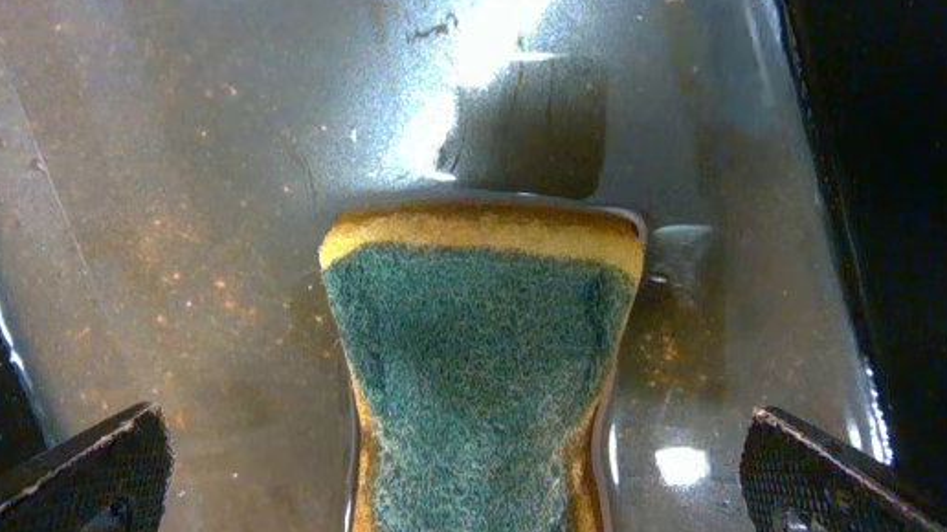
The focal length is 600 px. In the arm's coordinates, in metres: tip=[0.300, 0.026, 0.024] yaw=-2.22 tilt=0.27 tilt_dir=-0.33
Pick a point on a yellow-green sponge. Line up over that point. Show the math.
Yellow-green sponge: at (487, 349)
Spot straight below the gripper: (456, 409)
Gap right in the image: about 0.006 m
Gap up in the image: about 0.011 m
Image right, in the arm's axes = (cos(yaw), sin(yaw)) = (cos(-2.22), sin(-2.22)) = (-0.605, -0.797)
Image up, in the arm's axes = (-sin(yaw), cos(yaw)) = (0.797, -0.605)
Move = gap right * image right + gap up * image up = 0.006 * (-0.605, -0.797) + 0.011 * (0.797, -0.605) = (0.005, -0.011) m
Target = tip + move = (0.300, 0.026) + (0.005, -0.011) = (0.305, 0.015) m
Distance to move = sqrt(0.005^2 + (-0.011)^2) = 0.012 m
Lined up before moving (within 0.02 m)? 0.012 < 0.02, so yes
